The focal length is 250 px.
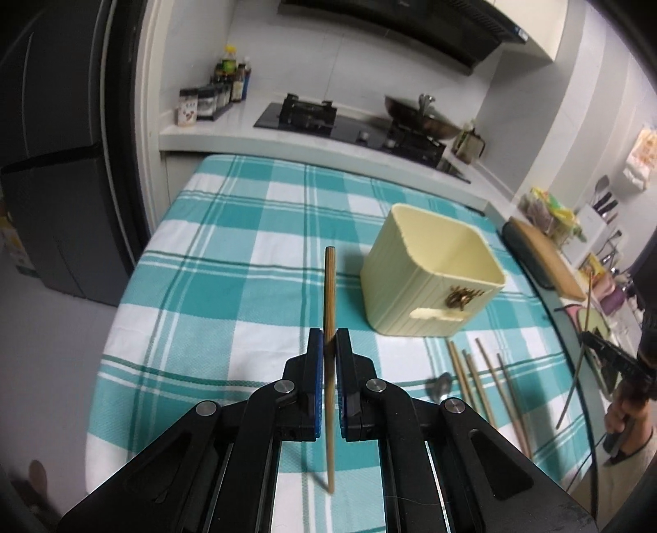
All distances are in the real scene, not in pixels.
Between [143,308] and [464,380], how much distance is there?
1.438ft

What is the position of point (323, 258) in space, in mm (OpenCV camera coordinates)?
(-3, -21, 395)

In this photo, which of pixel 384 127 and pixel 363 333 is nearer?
pixel 363 333

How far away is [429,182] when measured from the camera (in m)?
0.67

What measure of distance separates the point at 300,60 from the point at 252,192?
2.674 ft

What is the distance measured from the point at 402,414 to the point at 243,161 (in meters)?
0.61

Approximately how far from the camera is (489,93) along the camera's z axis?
0.85 meters

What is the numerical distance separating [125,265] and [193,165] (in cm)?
47.5

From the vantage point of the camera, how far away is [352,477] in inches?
7.53

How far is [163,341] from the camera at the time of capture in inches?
9.31

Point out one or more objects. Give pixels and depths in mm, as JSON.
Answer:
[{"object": "cream holder", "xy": [427, 283], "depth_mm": 248}]

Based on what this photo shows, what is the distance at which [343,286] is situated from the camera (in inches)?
14.37

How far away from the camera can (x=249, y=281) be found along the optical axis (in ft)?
1.07

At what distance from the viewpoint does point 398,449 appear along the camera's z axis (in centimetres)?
4.8

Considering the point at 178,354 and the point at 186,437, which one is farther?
the point at 178,354

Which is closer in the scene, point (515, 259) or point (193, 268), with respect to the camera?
point (193, 268)

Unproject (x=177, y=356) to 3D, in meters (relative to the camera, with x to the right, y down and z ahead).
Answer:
(-0.163, 0.093, 0.232)

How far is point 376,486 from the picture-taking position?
18.6 centimetres
